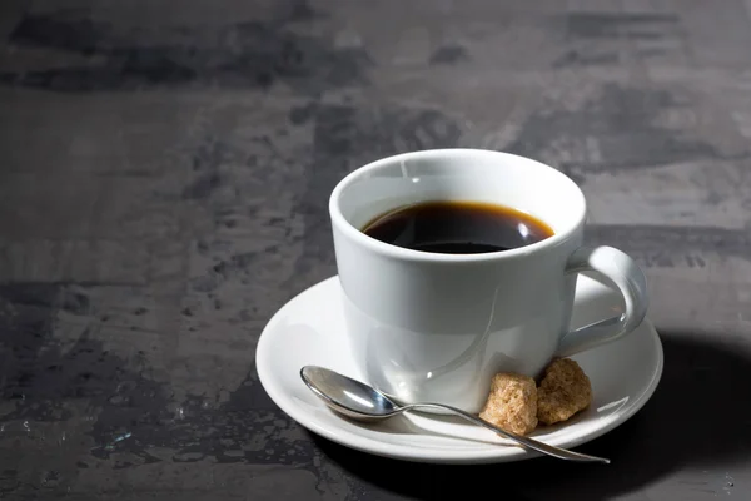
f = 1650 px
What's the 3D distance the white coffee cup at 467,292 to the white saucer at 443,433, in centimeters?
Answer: roughly 5.4 centimeters
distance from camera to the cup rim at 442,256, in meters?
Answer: roughly 0.554 meters
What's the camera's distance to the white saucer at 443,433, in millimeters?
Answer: roughly 578 millimeters
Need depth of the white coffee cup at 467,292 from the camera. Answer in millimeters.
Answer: roughly 560 millimeters
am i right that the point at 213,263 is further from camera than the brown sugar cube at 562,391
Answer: yes
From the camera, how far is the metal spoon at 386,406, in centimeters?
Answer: roughly 58.2 centimeters
